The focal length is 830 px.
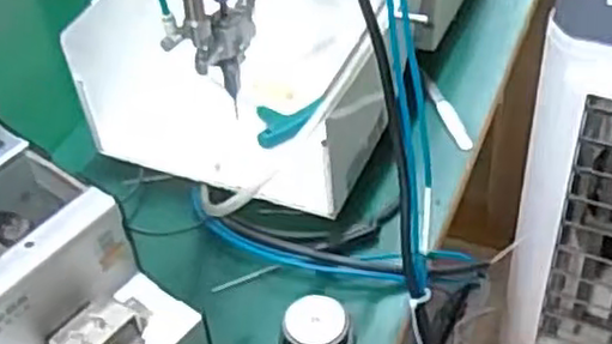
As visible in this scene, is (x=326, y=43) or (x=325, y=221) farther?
(x=326, y=43)

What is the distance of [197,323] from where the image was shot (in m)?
0.50

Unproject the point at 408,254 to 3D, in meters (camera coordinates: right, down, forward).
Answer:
(0.070, 0.057, 0.573)

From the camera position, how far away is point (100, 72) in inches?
25.38

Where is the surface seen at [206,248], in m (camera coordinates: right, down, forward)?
(-0.077, 0.059, 0.637)

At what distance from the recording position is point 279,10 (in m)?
0.71

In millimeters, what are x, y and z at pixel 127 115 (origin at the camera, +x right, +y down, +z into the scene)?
(-144, -45, 663)

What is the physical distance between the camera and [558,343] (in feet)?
3.06

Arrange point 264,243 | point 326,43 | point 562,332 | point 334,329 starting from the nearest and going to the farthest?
point 334,329, point 264,243, point 326,43, point 562,332

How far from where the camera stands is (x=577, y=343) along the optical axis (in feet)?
3.04

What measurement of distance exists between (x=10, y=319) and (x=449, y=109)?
422mm

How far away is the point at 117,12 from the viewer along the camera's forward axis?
2.074 feet

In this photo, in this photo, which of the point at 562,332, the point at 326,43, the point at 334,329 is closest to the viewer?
the point at 334,329

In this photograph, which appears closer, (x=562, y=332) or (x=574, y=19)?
(x=574, y=19)

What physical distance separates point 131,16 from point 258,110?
13.2cm

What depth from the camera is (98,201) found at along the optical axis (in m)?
0.48

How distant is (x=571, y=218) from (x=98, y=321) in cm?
49.5

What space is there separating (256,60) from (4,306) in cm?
34.6

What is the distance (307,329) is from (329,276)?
0.237 ft

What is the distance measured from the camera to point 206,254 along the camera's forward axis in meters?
0.64

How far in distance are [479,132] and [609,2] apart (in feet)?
0.48

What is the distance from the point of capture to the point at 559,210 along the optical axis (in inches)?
31.08

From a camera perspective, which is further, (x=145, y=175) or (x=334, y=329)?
(x=145, y=175)
